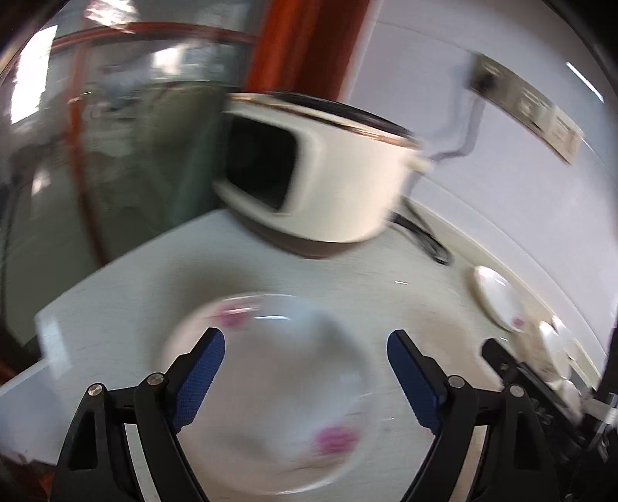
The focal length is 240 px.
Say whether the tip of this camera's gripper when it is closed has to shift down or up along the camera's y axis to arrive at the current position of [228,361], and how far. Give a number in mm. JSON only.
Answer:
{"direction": "down", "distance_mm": 42}

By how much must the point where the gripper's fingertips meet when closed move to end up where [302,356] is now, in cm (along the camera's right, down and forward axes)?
(-0.2, 4.3, 6.1)

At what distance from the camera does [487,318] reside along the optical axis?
0.296 metres

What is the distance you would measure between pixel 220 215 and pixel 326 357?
0.751 ft

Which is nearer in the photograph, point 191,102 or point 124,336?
point 124,336

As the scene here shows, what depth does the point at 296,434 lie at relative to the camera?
14.2 centimetres

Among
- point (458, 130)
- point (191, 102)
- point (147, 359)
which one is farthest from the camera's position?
point (191, 102)

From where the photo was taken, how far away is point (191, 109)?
0.442 meters

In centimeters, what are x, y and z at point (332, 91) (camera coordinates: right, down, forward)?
(5.4, -34.2, 37.4)

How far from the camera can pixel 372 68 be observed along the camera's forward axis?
1.133ft

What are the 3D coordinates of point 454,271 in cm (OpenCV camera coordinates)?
(26.6, 1.2, 36.4)

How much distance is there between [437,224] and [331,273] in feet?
0.964

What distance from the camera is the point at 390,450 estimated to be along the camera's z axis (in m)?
0.141

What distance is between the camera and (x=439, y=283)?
0.325 metres

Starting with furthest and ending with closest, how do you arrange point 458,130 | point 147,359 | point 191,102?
point 191,102
point 458,130
point 147,359

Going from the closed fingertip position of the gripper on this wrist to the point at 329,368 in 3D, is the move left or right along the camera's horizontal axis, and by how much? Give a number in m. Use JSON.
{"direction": "right", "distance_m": 0.021}

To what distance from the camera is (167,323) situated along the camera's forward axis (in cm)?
17.8

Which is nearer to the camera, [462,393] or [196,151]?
[462,393]

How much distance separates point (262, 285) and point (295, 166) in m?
0.121

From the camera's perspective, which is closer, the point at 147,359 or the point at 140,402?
the point at 140,402

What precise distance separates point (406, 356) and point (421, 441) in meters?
0.147

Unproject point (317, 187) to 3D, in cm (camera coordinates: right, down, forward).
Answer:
(1.0, -6.9, 20.1)

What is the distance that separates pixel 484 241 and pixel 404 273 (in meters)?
0.245

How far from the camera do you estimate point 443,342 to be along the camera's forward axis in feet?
0.792

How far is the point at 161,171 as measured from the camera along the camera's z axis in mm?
580

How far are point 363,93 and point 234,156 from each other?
351 mm

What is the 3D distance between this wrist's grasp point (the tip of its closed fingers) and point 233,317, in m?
0.077
